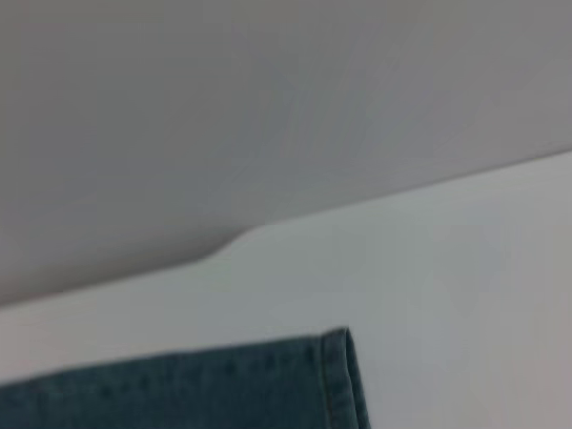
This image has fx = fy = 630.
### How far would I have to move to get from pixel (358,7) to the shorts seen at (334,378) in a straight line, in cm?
~22.7 cm

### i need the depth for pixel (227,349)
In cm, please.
Maybe 44.2 cm.

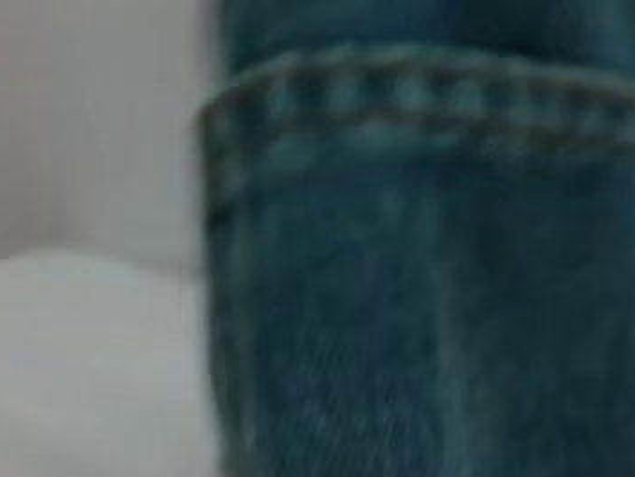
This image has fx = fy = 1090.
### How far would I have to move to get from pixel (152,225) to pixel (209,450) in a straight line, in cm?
~25.2 cm

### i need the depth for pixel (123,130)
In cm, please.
Maybe 66.5 cm.

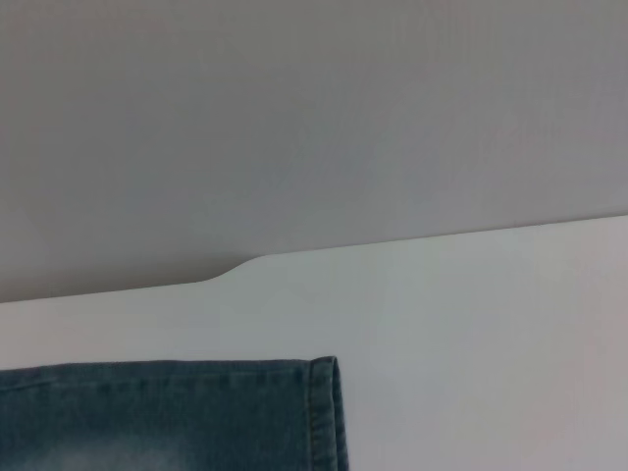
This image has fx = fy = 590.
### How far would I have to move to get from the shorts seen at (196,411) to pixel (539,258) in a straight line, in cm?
~28.9 cm

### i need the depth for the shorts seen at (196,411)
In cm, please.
Maybe 42.2 cm.

